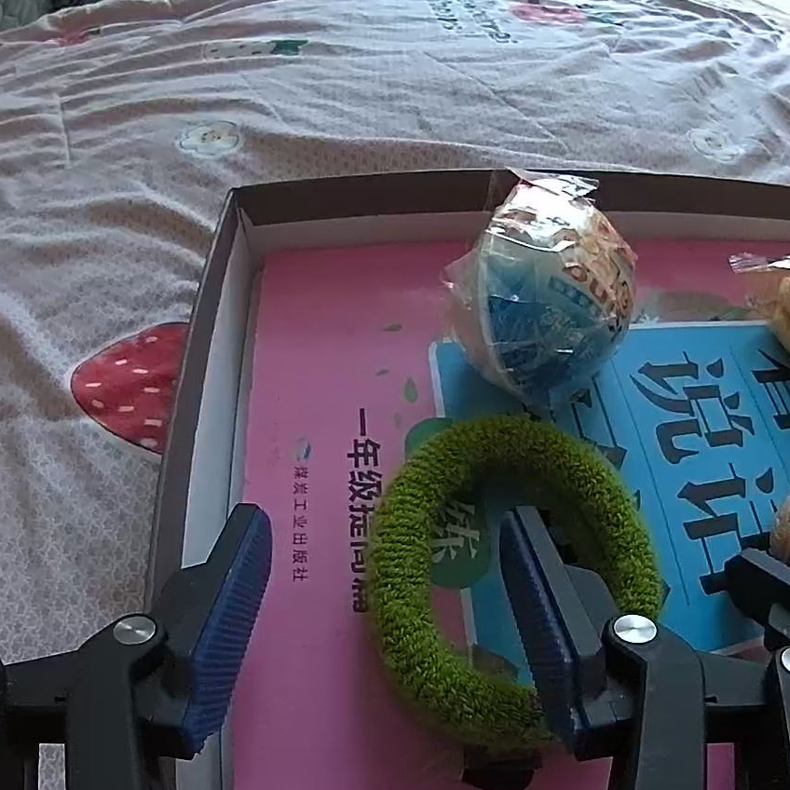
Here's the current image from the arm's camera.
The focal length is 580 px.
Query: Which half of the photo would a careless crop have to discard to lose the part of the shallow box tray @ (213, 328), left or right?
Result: Left.
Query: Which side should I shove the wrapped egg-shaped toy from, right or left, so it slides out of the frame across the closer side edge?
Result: Left.
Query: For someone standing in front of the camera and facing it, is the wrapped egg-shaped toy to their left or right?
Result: Left.
